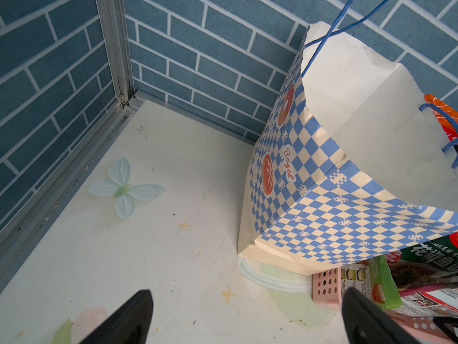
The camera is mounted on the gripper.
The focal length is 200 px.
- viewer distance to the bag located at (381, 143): 0.336 m.
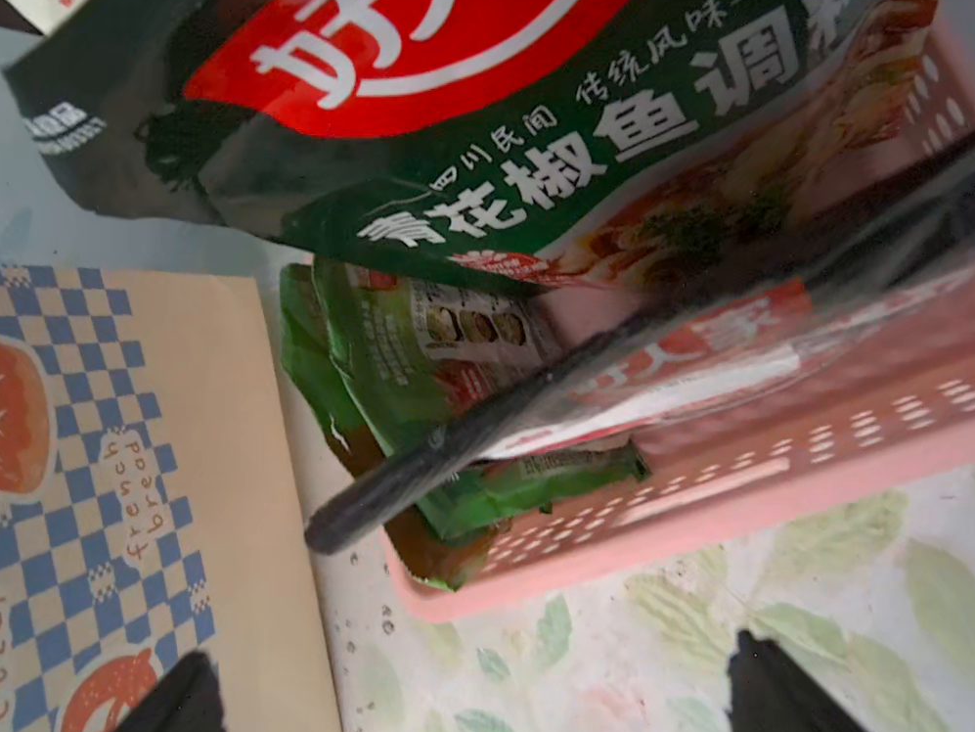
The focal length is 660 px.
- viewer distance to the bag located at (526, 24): 0.136 m.
